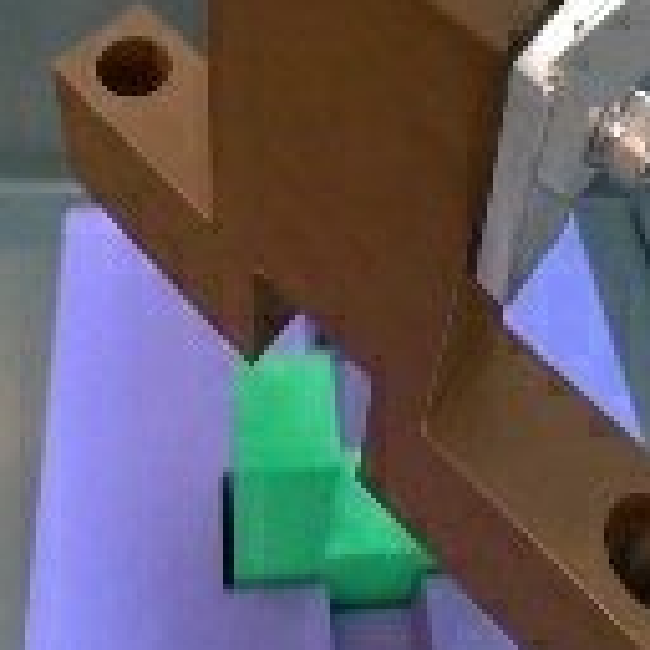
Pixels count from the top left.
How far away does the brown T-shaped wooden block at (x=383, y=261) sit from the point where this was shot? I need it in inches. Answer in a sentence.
The camera is separated from the brown T-shaped wooden block at (x=383, y=261) by 5.8 in.

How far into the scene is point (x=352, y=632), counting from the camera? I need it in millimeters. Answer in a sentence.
The distance from the camera to point (x=352, y=632) is 289 mm.

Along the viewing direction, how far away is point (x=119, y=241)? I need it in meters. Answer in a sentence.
Looking through the camera, point (x=119, y=241) is about 0.332 m away.

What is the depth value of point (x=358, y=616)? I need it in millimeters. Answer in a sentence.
In camera coordinates, point (x=358, y=616) has a depth of 291 mm.

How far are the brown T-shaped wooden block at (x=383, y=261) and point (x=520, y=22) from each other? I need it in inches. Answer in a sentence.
The estimated distance from point (x=520, y=22) to the brown T-shaped wooden block at (x=383, y=261) is 1.8 in.

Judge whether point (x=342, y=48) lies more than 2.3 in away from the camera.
yes

